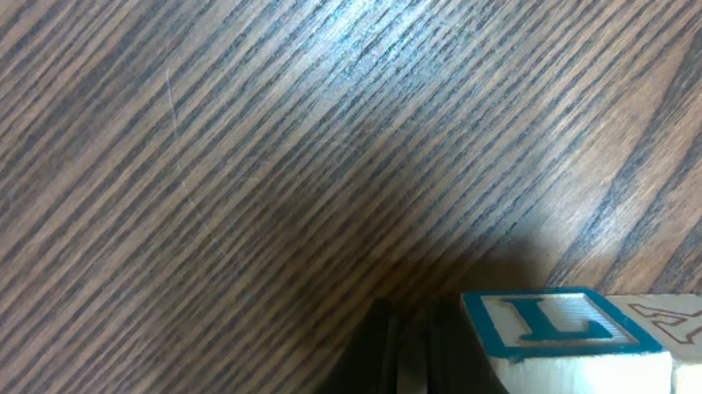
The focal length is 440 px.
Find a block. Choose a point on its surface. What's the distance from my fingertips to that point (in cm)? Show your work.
Where the fingertips would meet: pixel (401, 319), depth ≈ 9.5 cm
Block: pixel (564, 347), depth ≈ 7.2 cm
Forward = object depth − fingertip depth = 7.2 − 9.5 = -2.3 cm
Right of the fingertips ≈ 2.7 cm
Down from the fingertips ≈ -0.4 cm
Straight-line distance = √(forward² + right² + down²) = √((-2.3)² + 2.7² + (-0.4)²) = 3.6 cm
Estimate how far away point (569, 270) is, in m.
0.097
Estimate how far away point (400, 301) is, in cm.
9.7
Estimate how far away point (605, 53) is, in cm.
9.4
